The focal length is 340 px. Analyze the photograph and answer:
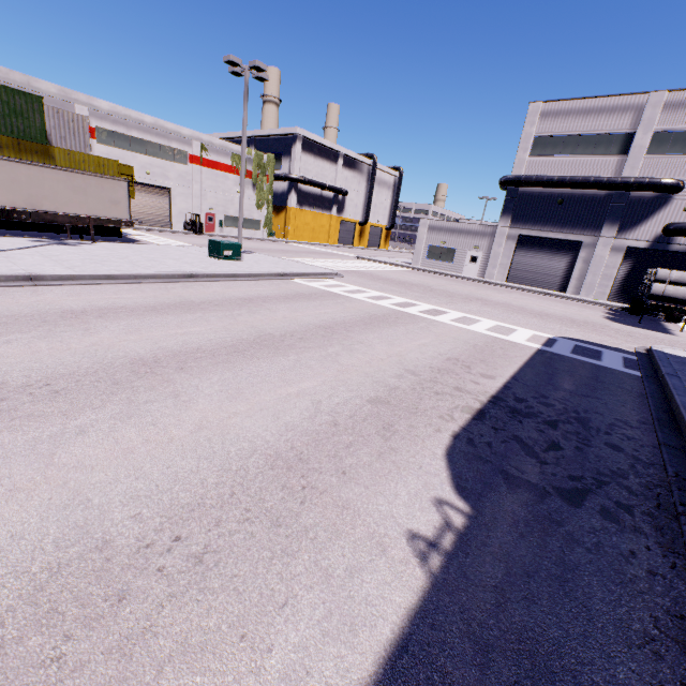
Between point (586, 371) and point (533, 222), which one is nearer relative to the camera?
point (586, 371)

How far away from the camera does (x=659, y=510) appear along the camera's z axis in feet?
14.0

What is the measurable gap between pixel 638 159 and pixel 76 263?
36079mm

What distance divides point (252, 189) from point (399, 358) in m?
46.3

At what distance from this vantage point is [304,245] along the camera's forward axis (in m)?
49.7

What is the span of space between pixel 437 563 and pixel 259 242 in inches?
1717

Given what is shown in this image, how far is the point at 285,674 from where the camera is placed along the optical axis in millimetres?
2207

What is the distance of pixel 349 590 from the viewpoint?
2787mm

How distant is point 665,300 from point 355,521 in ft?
71.7

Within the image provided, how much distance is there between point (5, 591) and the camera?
8.01 ft

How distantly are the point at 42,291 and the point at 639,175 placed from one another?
36568 mm

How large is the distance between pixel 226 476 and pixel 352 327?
7.17 m

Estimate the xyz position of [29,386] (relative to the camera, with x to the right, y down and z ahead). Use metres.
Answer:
(-4.55, 0.63, 4.98)

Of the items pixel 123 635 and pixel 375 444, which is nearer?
pixel 123 635

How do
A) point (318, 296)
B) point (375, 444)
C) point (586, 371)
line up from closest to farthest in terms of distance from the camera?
1. point (375, 444)
2. point (586, 371)
3. point (318, 296)

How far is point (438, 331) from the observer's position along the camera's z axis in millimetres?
11531

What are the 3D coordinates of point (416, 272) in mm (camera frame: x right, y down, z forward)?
(6937, -6633, 32406)

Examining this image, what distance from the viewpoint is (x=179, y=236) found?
34938 mm

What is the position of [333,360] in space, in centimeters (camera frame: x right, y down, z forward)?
(-20, 39, 763)

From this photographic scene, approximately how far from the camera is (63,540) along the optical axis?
2852mm

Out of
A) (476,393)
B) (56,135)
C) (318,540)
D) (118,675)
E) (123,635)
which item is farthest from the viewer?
(56,135)

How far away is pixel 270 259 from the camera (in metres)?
23.1
